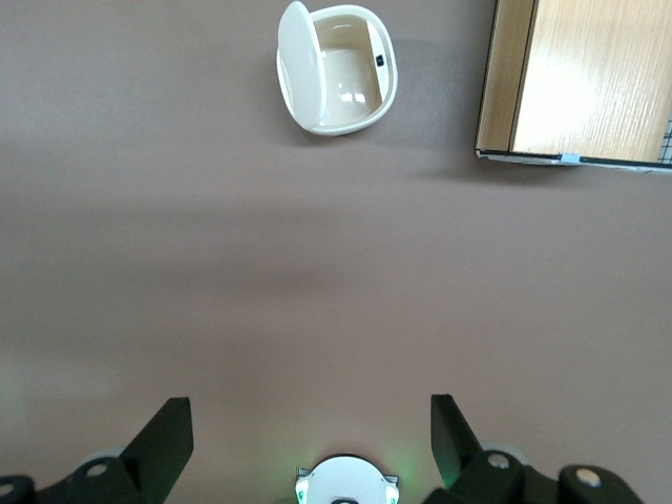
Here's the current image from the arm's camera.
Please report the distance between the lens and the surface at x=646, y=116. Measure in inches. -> Looks like 16.2in.
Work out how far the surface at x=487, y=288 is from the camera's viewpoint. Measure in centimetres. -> About 63.3cm.
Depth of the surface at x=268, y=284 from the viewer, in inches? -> The depth is 25.7in.
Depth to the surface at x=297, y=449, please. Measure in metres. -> I'd say 0.727m.
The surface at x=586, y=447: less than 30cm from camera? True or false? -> false
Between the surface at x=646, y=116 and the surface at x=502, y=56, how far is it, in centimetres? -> That's roughly 20.0cm.
